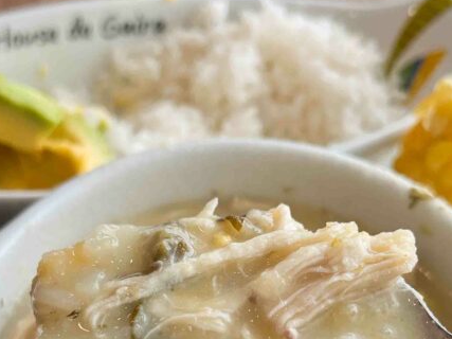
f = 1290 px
The white rice at x=245, y=82 appears at a camera distance of 42.9 cm.
For the shredded chicken at x=329, y=277, the width is 1.5 cm.
Tip to tip, the white rice at x=245, y=82 measures about 9.6 cm.
